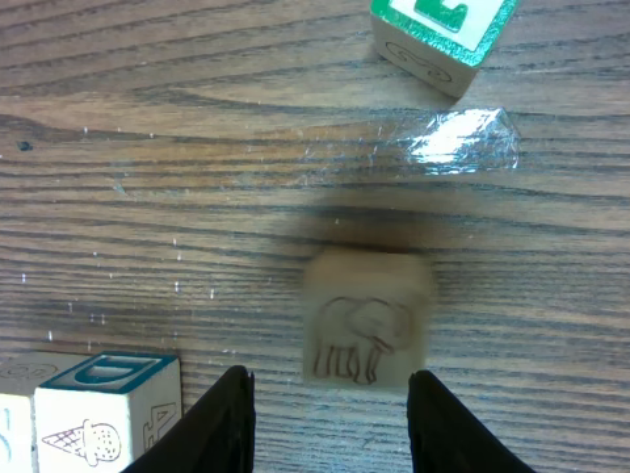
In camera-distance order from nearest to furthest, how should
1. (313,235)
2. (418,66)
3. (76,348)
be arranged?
(418,66)
(313,235)
(76,348)

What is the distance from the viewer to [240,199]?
0.459ft

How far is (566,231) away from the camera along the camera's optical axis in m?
0.12

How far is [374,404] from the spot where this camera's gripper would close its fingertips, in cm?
4.9

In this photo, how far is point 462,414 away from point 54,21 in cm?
17.0

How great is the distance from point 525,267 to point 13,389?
0.516 ft

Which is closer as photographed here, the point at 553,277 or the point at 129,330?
the point at 553,277

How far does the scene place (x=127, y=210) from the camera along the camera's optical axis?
148 mm

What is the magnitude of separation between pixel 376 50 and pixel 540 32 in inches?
1.86

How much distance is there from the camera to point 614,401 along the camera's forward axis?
122 mm

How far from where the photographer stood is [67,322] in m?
0.16

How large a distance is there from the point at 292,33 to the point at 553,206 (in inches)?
3.74

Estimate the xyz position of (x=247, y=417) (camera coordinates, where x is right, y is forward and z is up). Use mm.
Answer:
(-13, 82, -35)

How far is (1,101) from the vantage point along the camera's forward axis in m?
0.15

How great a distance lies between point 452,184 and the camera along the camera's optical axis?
0.13 m

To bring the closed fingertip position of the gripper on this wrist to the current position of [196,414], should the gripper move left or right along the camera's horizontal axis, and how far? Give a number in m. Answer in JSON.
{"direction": "left", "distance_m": 0.026}

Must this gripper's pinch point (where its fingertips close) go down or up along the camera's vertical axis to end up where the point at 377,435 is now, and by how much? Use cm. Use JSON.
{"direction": "down", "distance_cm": 3.1}

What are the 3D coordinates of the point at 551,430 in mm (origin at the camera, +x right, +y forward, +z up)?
(74, 127, -60)

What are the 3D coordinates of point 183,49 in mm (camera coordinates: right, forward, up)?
(-42, 139, 60)

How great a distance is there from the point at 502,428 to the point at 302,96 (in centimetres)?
12.2

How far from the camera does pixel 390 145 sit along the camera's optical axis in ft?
0.42

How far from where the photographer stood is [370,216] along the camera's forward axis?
13.2 centimetres

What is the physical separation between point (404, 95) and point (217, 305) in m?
0.09

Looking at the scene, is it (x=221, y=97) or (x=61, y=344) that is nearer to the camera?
(x=221, y=97)

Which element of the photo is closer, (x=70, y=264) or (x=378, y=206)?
(x=378, y=206)

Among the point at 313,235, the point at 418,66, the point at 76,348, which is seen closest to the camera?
the point at 418,66

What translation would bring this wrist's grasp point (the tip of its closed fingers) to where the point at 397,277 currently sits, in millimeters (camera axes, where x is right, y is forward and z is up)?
(18, 27, 23)
